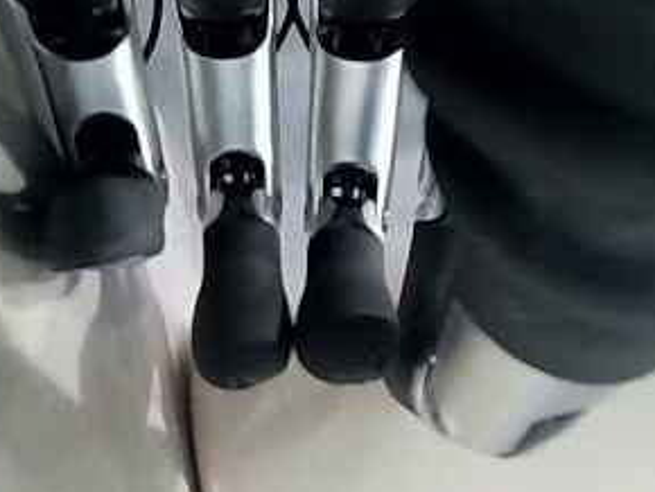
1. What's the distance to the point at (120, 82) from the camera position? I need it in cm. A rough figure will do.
12 cm
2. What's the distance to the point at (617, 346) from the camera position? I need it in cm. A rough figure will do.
8 cm
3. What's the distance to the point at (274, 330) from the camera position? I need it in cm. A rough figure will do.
12 cm
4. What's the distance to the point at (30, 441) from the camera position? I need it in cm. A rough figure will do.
10 cm
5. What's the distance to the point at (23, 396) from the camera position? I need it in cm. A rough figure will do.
10 cm
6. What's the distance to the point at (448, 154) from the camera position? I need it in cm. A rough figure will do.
8 cm
